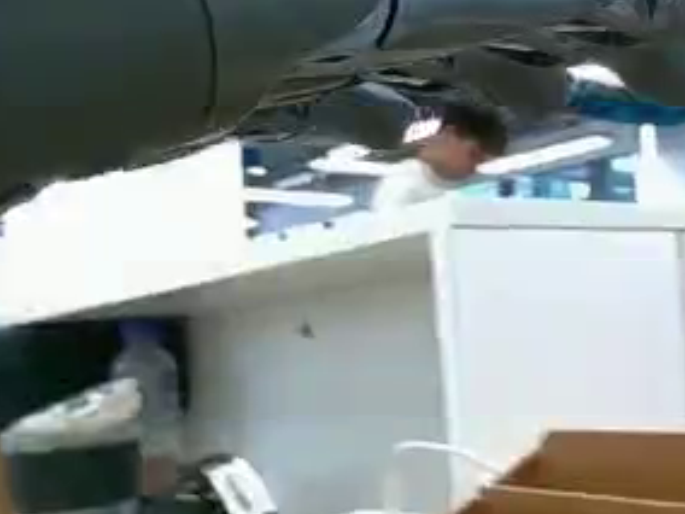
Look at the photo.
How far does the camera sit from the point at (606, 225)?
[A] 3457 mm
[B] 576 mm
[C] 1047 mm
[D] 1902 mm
[B] 576 mm

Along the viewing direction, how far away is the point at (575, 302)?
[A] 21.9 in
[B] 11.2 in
[A] 21.9 in

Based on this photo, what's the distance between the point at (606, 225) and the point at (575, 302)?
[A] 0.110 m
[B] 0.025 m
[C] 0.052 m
[C] 0.052 m

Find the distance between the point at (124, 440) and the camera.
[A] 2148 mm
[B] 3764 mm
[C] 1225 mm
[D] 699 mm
[D] 699 mm

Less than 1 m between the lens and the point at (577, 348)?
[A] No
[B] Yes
[B] Yes

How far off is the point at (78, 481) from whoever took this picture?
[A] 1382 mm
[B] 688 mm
[B] 688 mm

